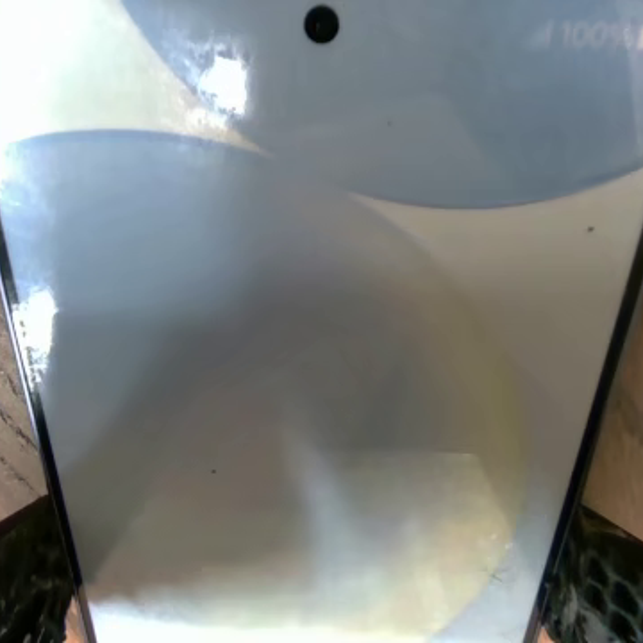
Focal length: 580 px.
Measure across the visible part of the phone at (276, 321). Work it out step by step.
Physical size ~ 7.8 cm
Edges: (9, 321), (629, 321)
Apparent size = 629 - 9 = 620 px
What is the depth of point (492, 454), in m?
0.08
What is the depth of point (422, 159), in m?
0.06
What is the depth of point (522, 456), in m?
0.08
